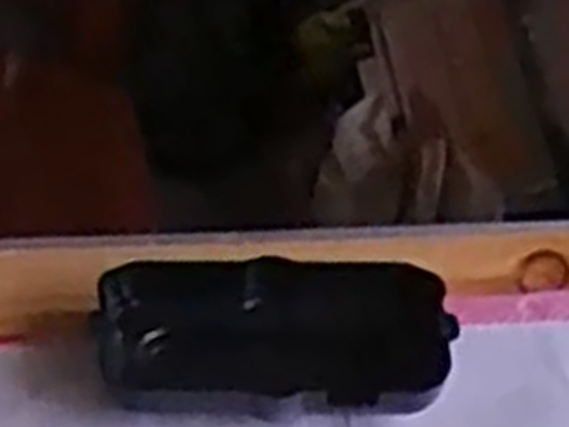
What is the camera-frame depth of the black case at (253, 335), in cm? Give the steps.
Opposite edges: (94, 335), (458, 335)
Real size parallel to the image plane ≈ 11.6 cm
Size in pixels = 458 - 94 = 364 px
Focal length ≈ 1400 px
Depth = focal length · real size / size in pixels = 1400 · 11.6 / 364 = 44.6 cm
